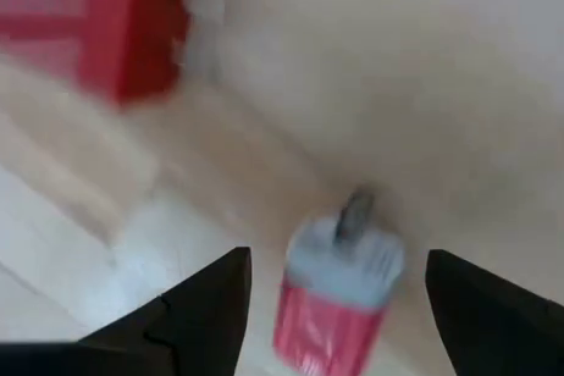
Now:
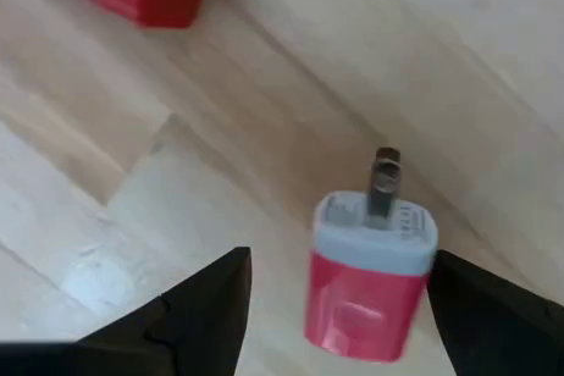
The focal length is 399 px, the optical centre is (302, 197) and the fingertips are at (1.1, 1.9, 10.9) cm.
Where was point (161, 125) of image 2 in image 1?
[153, 176]
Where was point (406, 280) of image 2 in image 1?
[368, 306]
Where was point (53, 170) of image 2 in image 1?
[61, 216]
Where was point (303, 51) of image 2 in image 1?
[273, 115]
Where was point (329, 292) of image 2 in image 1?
[298, 314]
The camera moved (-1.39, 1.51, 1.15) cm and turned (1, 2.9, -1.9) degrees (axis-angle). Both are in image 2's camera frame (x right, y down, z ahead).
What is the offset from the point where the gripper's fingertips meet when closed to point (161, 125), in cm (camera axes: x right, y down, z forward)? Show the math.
Match in image 1: (153, 176)
Lens distortion: small
Without the rotation = (153, 176) rotated by (-1, -2.9, 1.9) degrees = (130, 177)
Disparity in y = 177 − 125 = 52 px
Pixels from centre = 177 − 197 = -20 px
Depth = (focal length × move down − pixels from centre × move ahead) ÷ disparity = (399 × 1.51 − (-20) × 1.15) ÷ 52 = (602.49 − (-23)) ÷ 52 = 625.49 ÷ 52 = 12.0 cm
Right of the camera = (x − centre x) × depth ÷ focal length = (161 − 302) × 12.0 ÷ 399 = -4.2 cm
Down from the camera = (y − centre y) × depth ÷ focal length = (125 − 197) × 12.0 ÷ 399 = -2.2 cm
Offset = (right, down, depth) − fingertips = (-4.2, -2.2, 12.0) − (1.1, 1.9, 10.9) = (-5.3, -4.1, 1.1) cm
Would the fingertips close on that exact spot? no
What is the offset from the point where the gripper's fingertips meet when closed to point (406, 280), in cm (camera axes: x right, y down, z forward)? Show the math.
Match in image 1: (368, 306)
Lens distortion: small
Without the rotation = (368, 306) rotated by (-1, -2.9, 1.9) degrees = (344, 315)
Disparity in x = 344 − 406 = -62 px
Pixels from centre = 344 − 302 = 42 px
Depth = (focal length × move right − pixels from centre × move ahead) ÷ disparity = (399 × (-1.39) − 42 × 1.15) ÷ (-62) = (-554.61 − 48.3) ÷ (-62) = -602.91 ÷ (-62) = 9.7 cm
Right of the camera = (x − centre x) × depth ÷ focal length = (406 − 302) × 9.7 ÷ 399 = 2.5 cm
Down from the camera = (y − centre y) × depth ÷ focal length = (280 − 197) × 9.7 ÷ 399 = 2.0 cm
Offset = (right, down, depth) − fingertips = (2.5, 2.0, 9.7) − (1.1, 1.9, 10.9) = (1.4, 0.1, -1.2) cm
Would the fingertips close on that exact spot? yes
